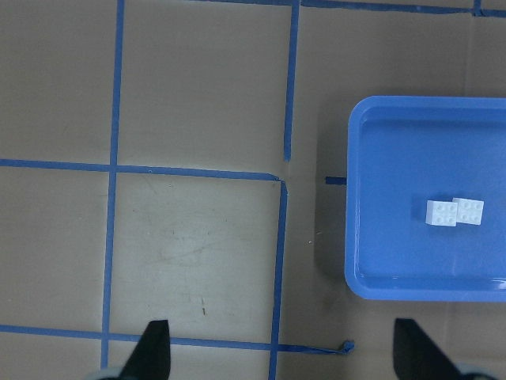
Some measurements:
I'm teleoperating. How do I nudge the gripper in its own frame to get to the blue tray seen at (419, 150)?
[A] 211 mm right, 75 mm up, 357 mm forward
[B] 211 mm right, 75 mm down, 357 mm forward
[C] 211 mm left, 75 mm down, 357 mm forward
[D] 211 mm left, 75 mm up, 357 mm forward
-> A
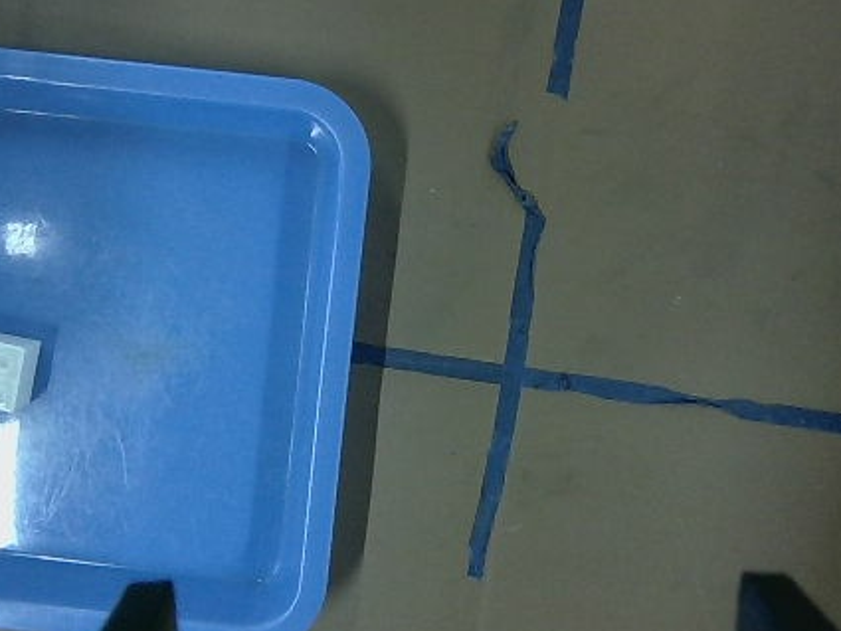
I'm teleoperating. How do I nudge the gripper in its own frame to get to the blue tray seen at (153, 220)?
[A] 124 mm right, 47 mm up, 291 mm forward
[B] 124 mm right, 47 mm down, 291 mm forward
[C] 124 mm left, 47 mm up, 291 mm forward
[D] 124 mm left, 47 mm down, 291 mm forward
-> C
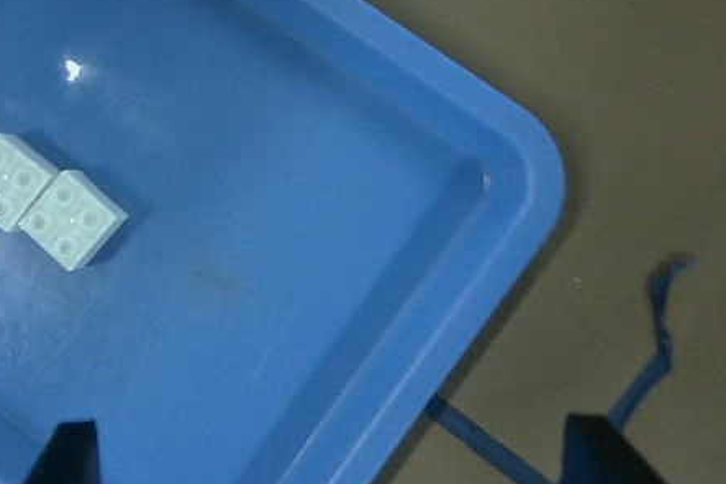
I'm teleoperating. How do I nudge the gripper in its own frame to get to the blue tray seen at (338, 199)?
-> 18 mm right, 19 mm up, 185 mm forward.
